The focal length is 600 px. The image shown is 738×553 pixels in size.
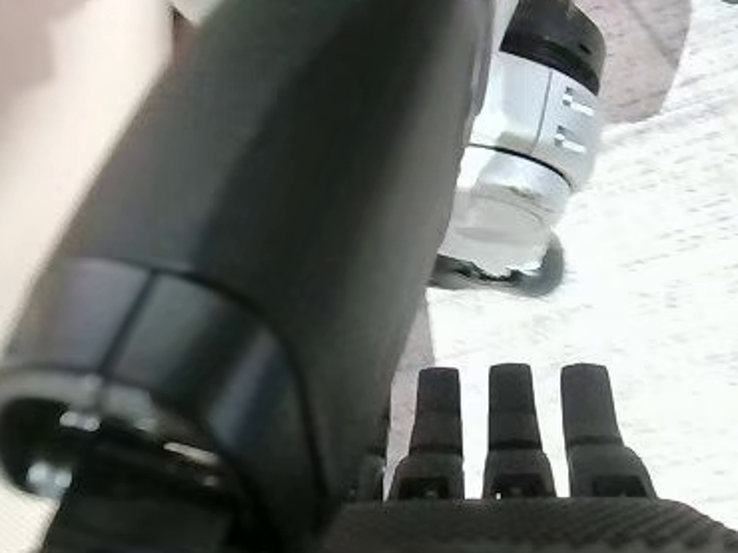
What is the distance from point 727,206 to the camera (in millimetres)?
558

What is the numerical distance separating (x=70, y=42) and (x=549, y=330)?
452mm

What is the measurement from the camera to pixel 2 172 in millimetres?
370

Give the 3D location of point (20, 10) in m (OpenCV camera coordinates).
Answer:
(-0.208, -0.158, 0.405)

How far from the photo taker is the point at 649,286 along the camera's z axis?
56.7cm

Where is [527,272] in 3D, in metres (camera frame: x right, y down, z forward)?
(0.159, -0.004, 0.593)

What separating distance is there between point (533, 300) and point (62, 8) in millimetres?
444

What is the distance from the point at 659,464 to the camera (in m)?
0.539

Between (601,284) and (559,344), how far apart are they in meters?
0.072

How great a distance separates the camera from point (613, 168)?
0.596 meters

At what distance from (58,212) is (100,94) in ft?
0.300

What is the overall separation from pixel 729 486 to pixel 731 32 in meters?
0.432

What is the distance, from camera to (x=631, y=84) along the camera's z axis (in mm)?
604

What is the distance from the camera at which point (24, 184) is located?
1.233 ft

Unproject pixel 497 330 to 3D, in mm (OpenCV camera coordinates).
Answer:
(133, 55, 604)

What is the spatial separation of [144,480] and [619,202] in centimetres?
60.5

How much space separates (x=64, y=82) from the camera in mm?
412

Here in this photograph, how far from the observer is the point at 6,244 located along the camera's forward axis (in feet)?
1.179
